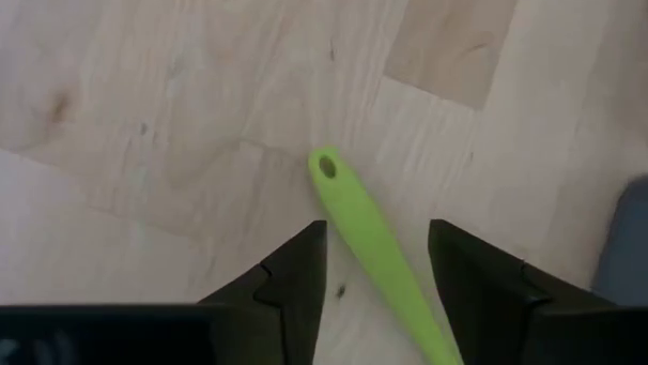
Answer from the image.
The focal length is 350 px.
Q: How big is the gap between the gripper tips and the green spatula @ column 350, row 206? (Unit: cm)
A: 3.5
